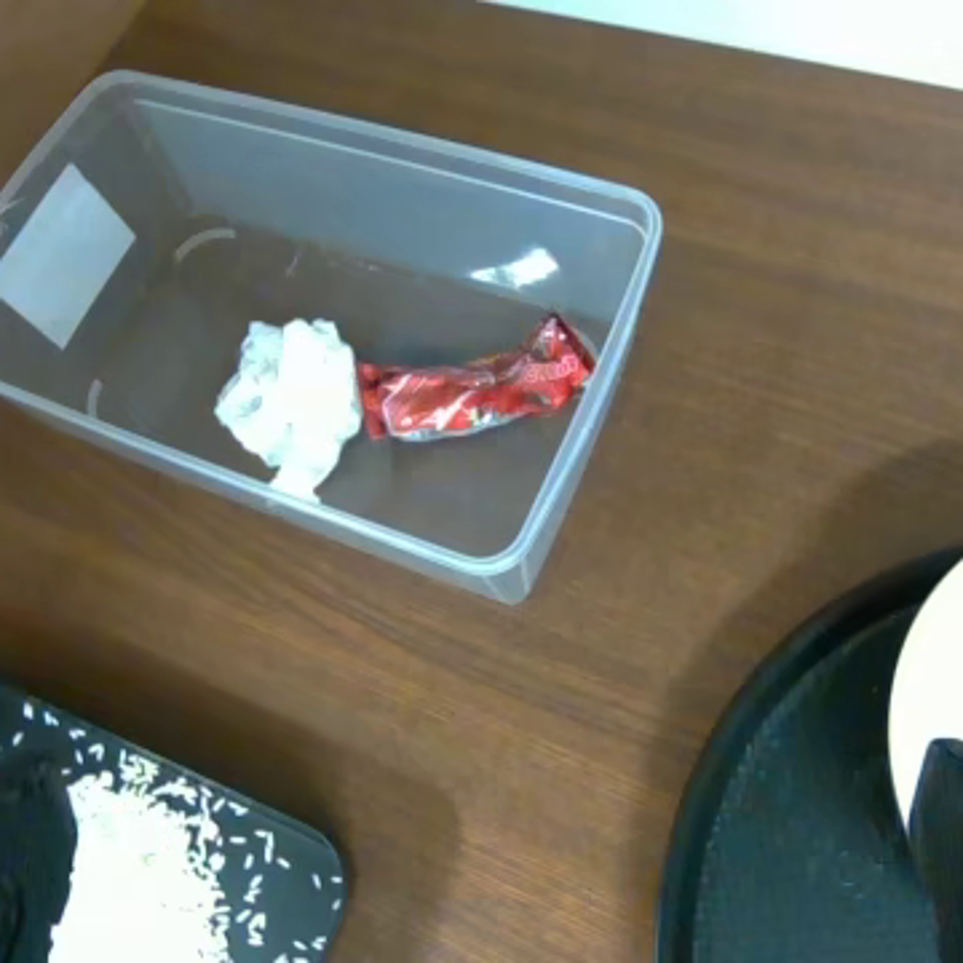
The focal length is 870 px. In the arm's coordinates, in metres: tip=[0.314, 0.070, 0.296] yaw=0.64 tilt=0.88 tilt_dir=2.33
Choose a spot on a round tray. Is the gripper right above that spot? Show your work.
Round tray: at (793, 886)
Where the gripper would land: (590, 847)
Error right in the image ≈ 0.082 m
Error up in the image ≈ -0.015 m
Image right, in the arm's axes = (cos(yaw), sin(yaw)) = (cos(0.64), sin(0.64)) = (0.802, 0.597)
Image up, in the arm's axes = (-sin(yaw), cos(yaw)) = (-0.597, 0.802)
Move = error right × image right + error up × image up = 0.082 × (0.802, 0.597) + (-0.015) × (-0.597, 0.802) = (0.075, 0.037) m
New position = tip + move = (0.314, 0.070) + (0.075, 0.037) = (0.389, 0.107) m
Distance to move = √(0.075² + 0.037²) = 0.084 m
Lined up (within 0.02 m)? 0.084 ≥ 0.02, so no
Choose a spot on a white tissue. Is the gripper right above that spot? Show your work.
White tissue: at (287, 410)
Where the gripper would land: (590, 847)
Error right in the image ≈ -0.142 m
Error up in the image ≈ 0.199 m
Image right, in the arm's axes = (cos(yaw), sin(yaw)) = (cos(0.64), sin(0.64)) = (0.802, 0.597)
Image up, in the arm's axes = (-sin(yaw), cos(yaw)) = (-0.597, 0.802)
Move = error right × image right + error up × image up = -0.142 × (0.802, 0.597) + 0.199 × (-0.597, 0.802) = (-0.233, 0.075) m
New position = tip + move = (0.314, 0.070) + (-0.233, 0.075) = (0.081, 0.145) m
Distance to move = √((-0.233)² + 0.075²) = 0.245 m
Lined up (within 0.02 m)? 0.245 ≥ 0.02, so no
